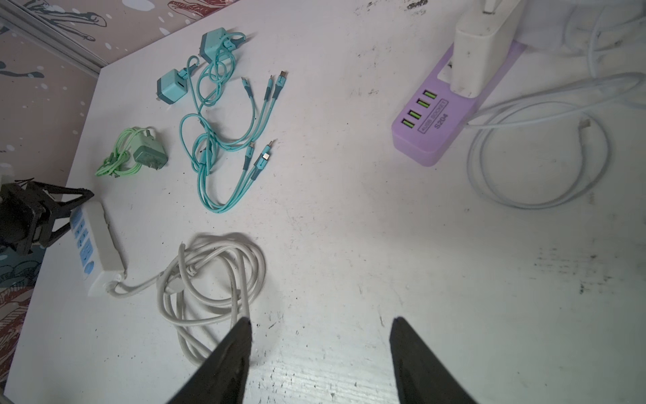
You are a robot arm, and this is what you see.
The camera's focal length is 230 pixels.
Distance of point (571, 341) relative to point (379, 97)? (Unit: centimetres) 25.5
Give me the depth of point (568, 226). (Unit: centimetres) 17.5
So how much further back is point (379, 97) than point (571, 341), then? (Unit: centimetres) 10.2
I want to know how far point (411, 363) is from the camera. (Unit: centimetres) 7.3
